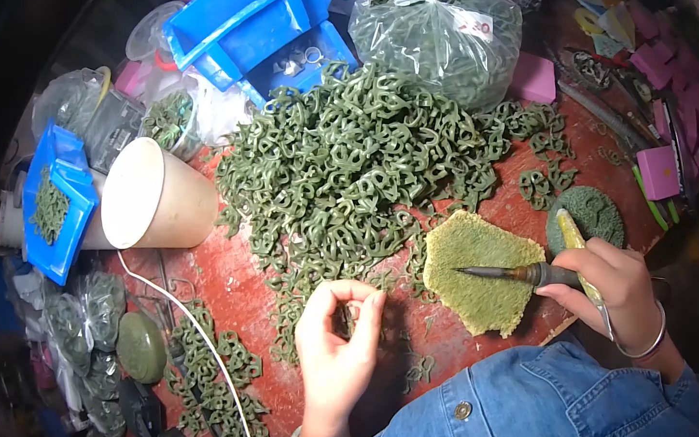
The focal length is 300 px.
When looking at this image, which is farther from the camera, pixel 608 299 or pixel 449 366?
pixel 449 366

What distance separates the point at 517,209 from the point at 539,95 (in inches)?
6.13

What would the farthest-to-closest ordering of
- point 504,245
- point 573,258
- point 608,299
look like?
point 504,245
point 573,258
point 608,299

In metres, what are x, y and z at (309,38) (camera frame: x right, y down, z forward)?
(-0.063, -0.247, 0.353)

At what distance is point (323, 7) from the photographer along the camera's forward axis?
26.5cm

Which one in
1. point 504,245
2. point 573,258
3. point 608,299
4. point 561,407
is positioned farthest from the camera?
point 504,245

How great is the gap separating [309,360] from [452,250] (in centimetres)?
15.8

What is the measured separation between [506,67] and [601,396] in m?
0.313

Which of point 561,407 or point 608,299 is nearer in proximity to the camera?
point 561,407

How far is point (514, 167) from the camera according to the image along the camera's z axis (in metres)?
0.299

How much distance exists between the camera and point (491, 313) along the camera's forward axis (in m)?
0.239

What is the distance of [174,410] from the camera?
0.325 m

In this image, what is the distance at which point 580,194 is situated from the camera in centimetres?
25.7

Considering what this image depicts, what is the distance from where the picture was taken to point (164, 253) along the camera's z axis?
374 millimetres

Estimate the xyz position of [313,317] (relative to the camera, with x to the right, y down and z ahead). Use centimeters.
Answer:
(-3.0, 7.9, 22.9)

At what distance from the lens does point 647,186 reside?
0.236 m

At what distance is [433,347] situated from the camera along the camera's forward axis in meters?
0.281

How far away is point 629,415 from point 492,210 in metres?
0.249

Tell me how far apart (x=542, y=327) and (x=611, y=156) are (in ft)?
0.809

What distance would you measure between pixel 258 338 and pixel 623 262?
1.252 feet

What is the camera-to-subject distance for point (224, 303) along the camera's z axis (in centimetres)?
33.3

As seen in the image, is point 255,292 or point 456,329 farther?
point 255,292

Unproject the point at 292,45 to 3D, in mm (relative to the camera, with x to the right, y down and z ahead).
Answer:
(-86, -238, 355)
